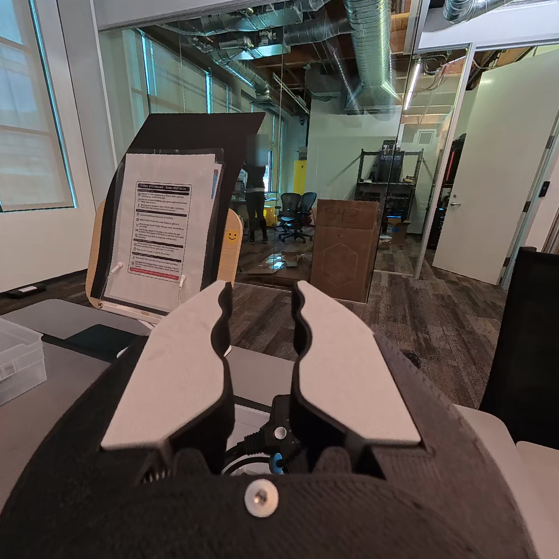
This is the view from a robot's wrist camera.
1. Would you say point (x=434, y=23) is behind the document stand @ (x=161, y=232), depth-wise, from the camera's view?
yes
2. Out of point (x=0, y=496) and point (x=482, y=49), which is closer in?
point (x=0, y=496)
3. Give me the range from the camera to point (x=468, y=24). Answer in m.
3.01
